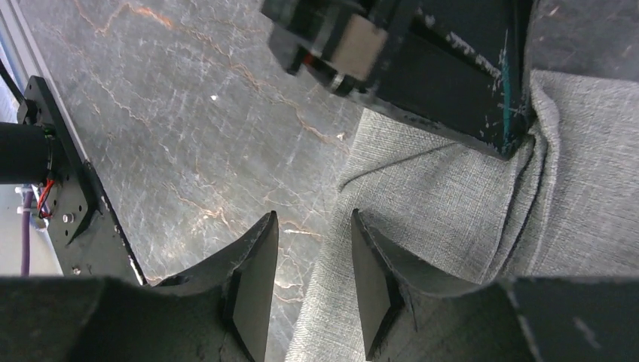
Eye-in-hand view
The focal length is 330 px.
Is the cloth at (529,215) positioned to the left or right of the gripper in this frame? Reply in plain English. To center on the cloth at (529,215), the arm must translate right.
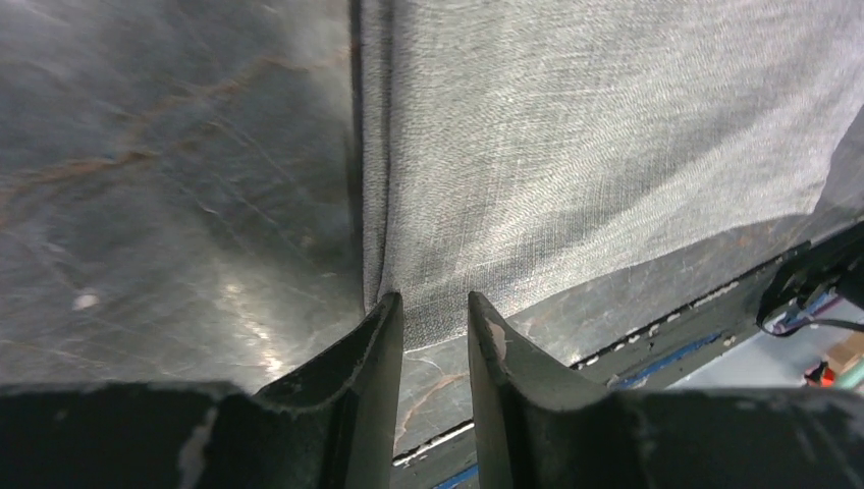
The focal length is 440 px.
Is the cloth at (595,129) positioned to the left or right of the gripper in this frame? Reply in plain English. To center on the cloth at (595,129), the arm must translate right.
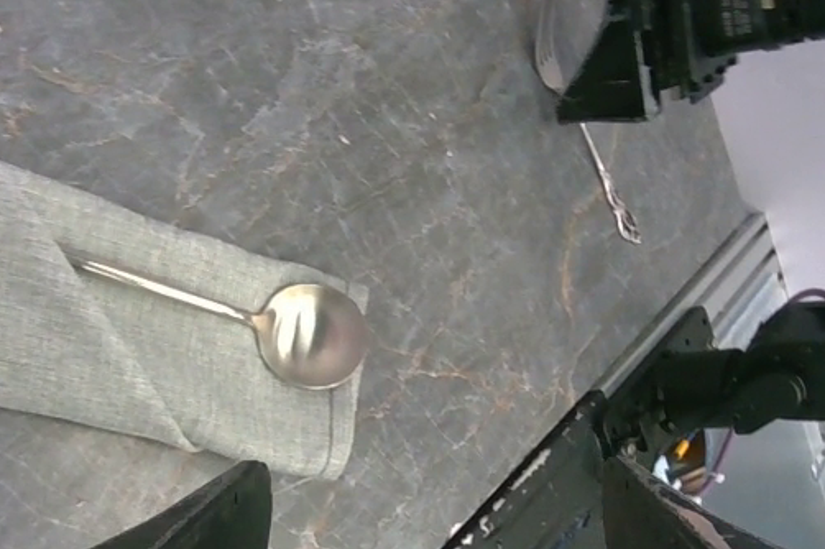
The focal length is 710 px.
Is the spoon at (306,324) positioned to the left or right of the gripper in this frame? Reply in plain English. To center on the spoon at (306,324), the arm must translate left.
